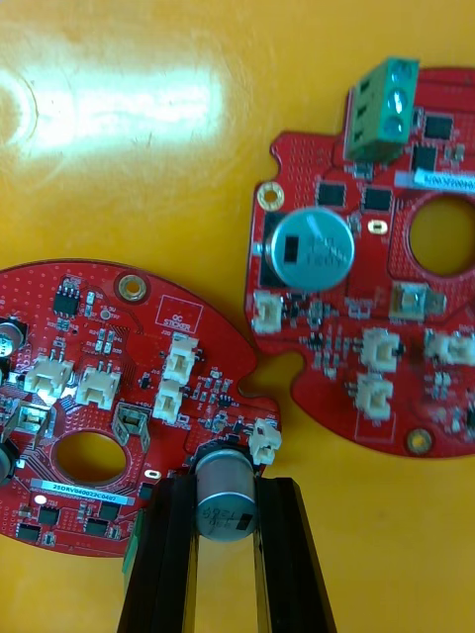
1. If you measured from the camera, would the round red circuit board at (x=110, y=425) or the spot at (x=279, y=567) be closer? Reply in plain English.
Comparing how far the round red circuit board at (x=110, y=425) and the spot at (x=279, y=567) are from the camera, the nearer is the spot at (x=279, y=567).
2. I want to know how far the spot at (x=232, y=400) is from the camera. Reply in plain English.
The spot at (x=232, y=400) is at a depth of 3.9 inches.
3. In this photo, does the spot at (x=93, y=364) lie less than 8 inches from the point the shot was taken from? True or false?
True
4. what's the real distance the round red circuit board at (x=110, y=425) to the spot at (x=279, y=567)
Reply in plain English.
Measured in 3D, the distance from the round red circuit board at (x=110, y=425) to the spot at (x=279, y=567) is 2.0 inches.
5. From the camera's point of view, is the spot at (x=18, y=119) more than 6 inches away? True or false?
False
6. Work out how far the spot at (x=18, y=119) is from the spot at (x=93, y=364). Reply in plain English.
The estimated distance from the spot at (x=93, y=364) to the spot at (x=18, y=119) is 2.4 inches.
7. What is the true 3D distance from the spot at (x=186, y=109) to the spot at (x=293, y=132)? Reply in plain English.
The straight-line distance between the spot at (x=186, y=109) and the spot at (x=293, y=132) is 1.0 inches.
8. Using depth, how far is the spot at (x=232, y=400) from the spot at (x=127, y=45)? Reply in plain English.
The actual distance between the spot at (x=232, y=400) and the spot at (x=127, y=45) is close to 3.4 inches.
